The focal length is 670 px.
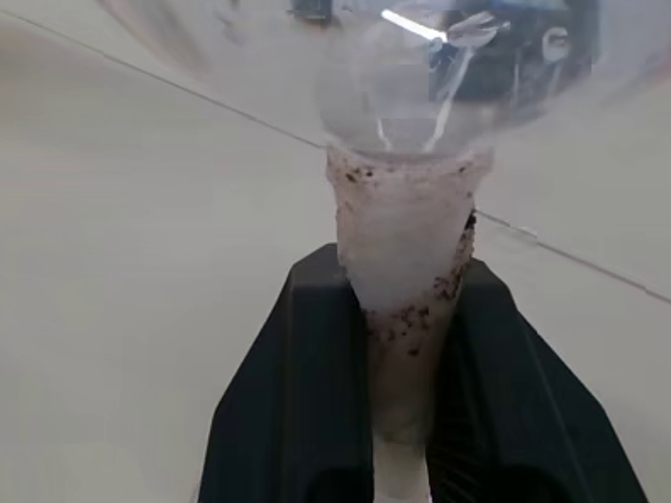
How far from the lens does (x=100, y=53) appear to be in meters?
0.268

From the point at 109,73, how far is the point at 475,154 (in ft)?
0.744

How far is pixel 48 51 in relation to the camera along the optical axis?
0.264 m

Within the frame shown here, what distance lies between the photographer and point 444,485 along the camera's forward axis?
7.2cm

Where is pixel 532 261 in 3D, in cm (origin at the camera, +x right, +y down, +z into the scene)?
(5.9, 0.3, 20.1)

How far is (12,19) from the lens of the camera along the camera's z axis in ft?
0.930

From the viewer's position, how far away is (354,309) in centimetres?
7.2

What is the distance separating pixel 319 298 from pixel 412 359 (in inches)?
0.47

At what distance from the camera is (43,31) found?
0.913 ft

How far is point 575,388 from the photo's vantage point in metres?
0.068

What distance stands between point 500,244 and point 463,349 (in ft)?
0.455

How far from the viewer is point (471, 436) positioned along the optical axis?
0.064m

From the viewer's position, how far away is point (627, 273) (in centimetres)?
20.2

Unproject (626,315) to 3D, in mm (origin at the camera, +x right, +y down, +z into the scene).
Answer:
(80, 18, 187)

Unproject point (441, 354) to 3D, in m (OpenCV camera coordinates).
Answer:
(0.012, 0.011, 0.075)

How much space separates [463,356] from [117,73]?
0.742ft
